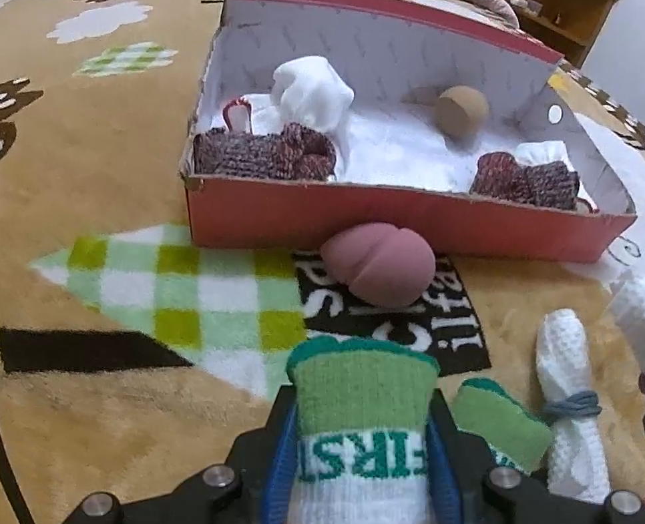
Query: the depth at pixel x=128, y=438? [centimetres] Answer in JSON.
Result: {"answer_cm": 14.1}
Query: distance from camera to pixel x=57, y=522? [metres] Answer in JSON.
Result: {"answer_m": 0.112}
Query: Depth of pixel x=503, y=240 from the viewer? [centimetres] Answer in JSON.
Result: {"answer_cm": 21.7}
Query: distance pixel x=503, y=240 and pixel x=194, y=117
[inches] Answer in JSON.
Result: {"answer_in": 7.0}
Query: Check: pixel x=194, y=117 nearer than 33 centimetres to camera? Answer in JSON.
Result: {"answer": true}
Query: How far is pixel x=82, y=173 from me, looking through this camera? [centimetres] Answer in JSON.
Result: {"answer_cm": 21.5}
